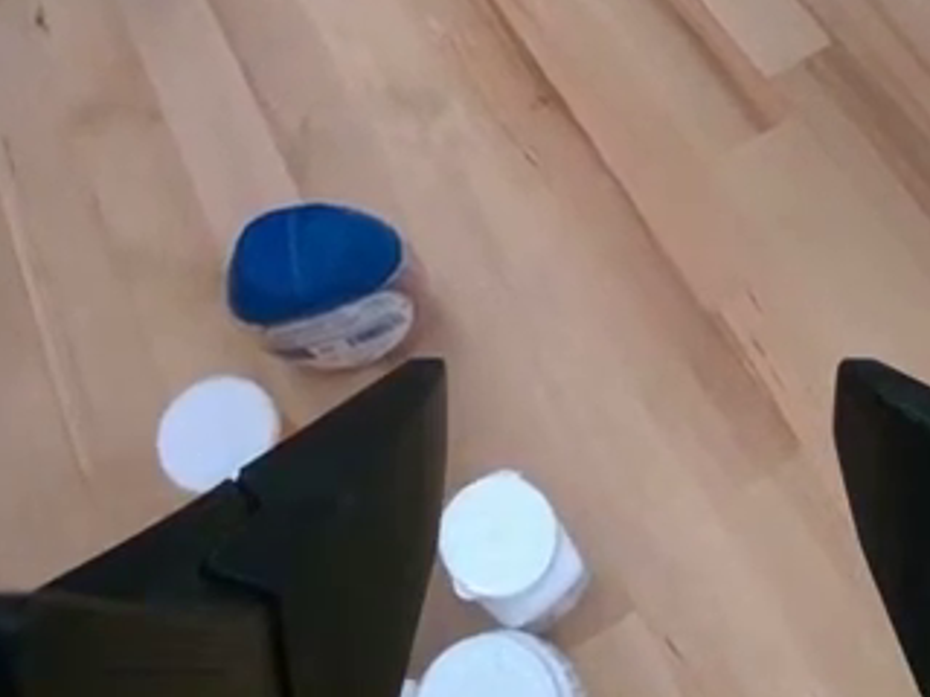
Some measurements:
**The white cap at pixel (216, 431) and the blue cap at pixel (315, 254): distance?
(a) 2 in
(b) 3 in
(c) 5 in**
b

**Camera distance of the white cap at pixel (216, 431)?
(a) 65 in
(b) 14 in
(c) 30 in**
b

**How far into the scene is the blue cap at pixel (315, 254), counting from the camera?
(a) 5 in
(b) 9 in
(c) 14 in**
c

